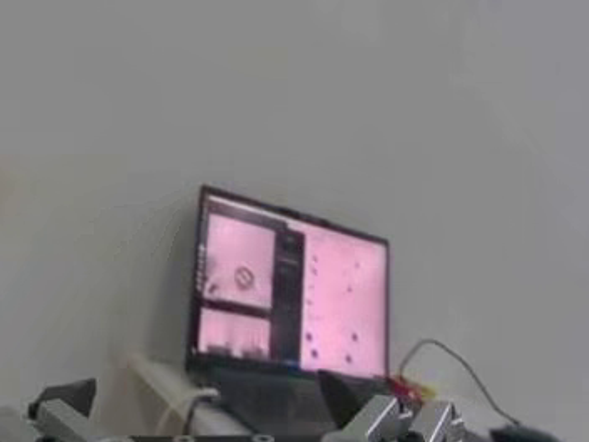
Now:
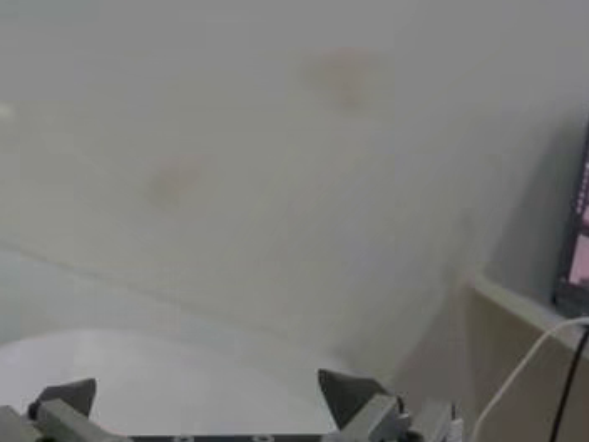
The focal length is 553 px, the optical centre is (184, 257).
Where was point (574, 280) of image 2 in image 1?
[202, 348]
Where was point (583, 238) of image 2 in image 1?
[205, 311]
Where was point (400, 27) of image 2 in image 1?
[22, 140]
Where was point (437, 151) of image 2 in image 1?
[78, 247]
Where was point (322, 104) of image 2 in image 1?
out of view
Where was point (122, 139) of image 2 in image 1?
out of view
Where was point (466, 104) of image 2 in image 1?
[96, 203]
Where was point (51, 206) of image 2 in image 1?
out of view
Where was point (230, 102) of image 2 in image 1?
out of view
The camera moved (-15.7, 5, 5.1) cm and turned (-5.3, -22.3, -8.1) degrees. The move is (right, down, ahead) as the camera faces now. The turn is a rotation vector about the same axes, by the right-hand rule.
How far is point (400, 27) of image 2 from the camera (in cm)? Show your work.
Same point in image 1: (22, 140)
Lens distortion: small
Corrected for the turn = (22, 140) rotated by (5.3, 22.3, 8.1) degrees = (262, 83)
Parallax in x = 262 - 400 = -138 px
Pixels from centre = 262 - 184 = 78 px
Depth = (focal length · move right - pixels from centre · move ahead) / parallax = (553 · (-15.7) - 78 · 5.1) / (-138) = (-8682.1 - 397.8) / (-138) = -9079.9 / (-138) = 65.8 cm
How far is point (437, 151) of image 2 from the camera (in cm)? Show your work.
Same point in image 1: (78, 247)
Lens distortion: small
Corrected for the turn = (78, 247) rotated by (5.3, 22.3, 8.1) degrees = (302, 195)
Parallax in x = 302 - 437 = -135 px
Pixels from centre = 302 - 184 = 118 px
Depth = (focal length · move right - pixels from centre · move ahead) / parallax = (553 · (-15.7) - 118 · 5.1) / (-135) = (-8682.1 - 601.8) / (-135) = -9283.9 / (-135) = 68.8 cm
